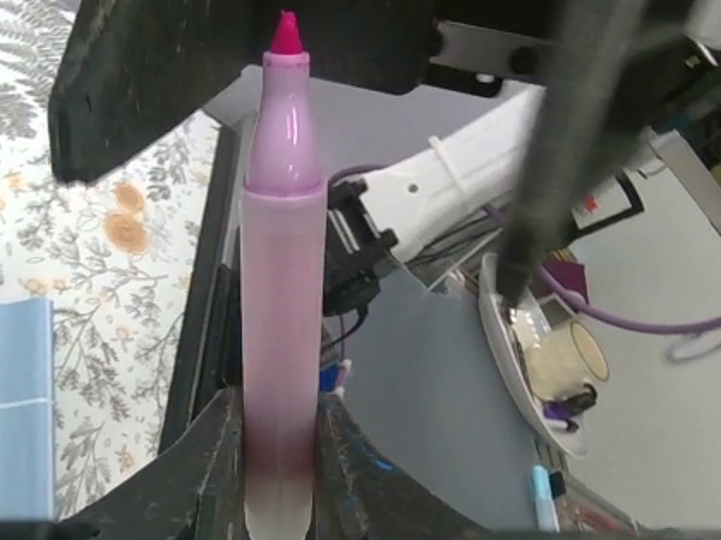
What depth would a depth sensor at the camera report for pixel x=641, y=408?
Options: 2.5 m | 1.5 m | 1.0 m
2.5 m
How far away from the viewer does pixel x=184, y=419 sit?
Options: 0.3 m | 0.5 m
0.5 m
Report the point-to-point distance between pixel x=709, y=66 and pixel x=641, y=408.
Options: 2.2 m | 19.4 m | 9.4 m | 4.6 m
2.2 m
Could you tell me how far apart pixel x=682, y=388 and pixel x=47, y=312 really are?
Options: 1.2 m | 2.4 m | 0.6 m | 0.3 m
2.4 m
